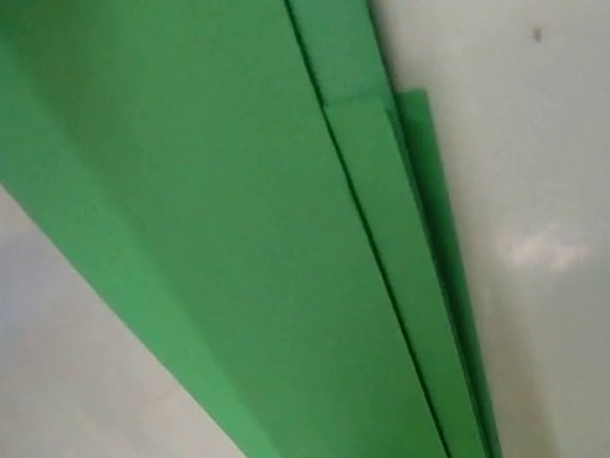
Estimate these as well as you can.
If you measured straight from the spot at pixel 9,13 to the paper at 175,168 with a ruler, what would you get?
roughly 3.9 cm
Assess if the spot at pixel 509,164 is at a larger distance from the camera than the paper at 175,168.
no
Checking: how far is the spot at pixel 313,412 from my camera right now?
roughly 8.9 cm
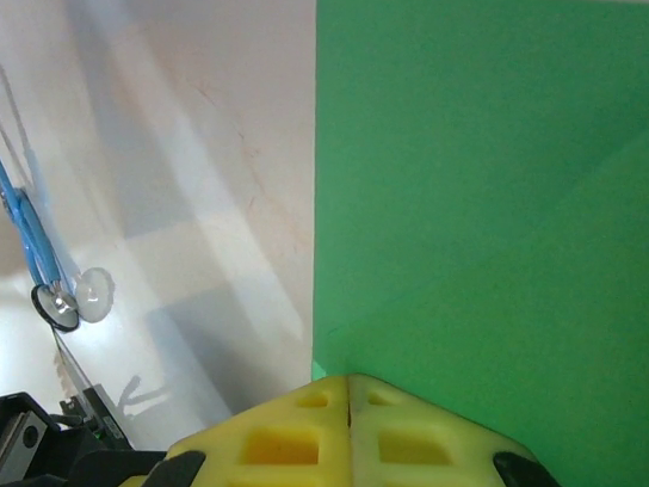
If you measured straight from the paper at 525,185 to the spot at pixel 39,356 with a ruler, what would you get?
roughly 76.4 cm
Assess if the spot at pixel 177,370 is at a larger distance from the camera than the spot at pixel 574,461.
yes
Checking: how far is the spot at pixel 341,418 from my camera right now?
roughly 7.3 cm
